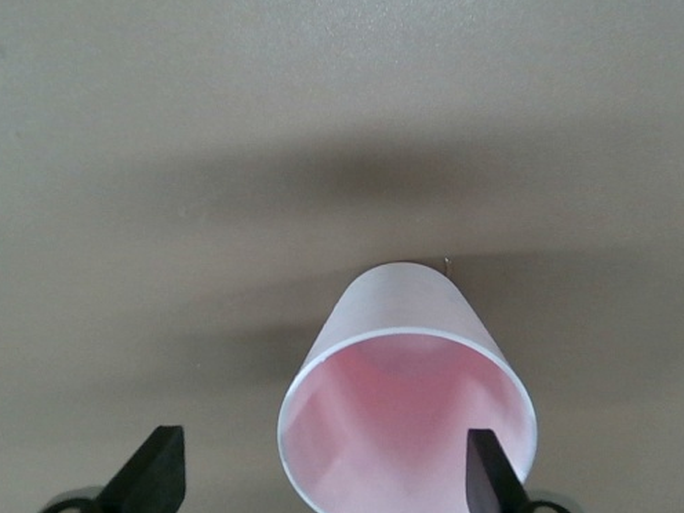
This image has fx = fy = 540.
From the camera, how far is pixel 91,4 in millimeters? 200 millimeters
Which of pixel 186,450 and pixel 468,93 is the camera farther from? pixel 186,450
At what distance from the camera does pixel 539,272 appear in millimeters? 222 millimeters
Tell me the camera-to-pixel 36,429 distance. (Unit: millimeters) 268 millimeters
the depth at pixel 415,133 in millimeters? 207 millimeters
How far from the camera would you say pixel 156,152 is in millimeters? 217 millimeters
